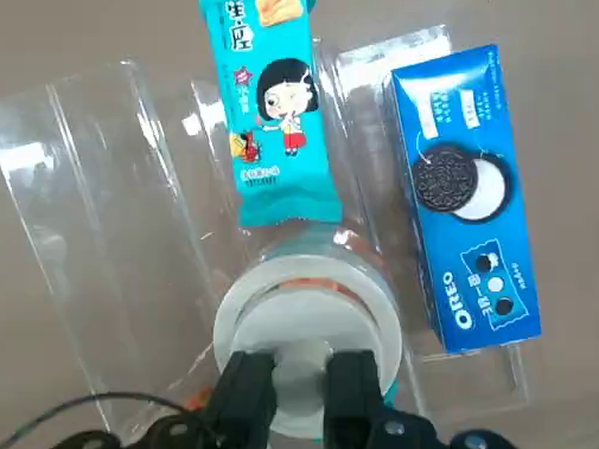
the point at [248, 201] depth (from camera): 236 mm.
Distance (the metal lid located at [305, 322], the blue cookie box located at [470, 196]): 146 mm.
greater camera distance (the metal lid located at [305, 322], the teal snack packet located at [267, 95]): The teal snack packet.
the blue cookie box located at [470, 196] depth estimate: 258 mm.
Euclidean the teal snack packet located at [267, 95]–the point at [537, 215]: 237 mm.
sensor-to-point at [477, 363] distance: 363 mm.
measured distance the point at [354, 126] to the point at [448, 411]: 248 mm.
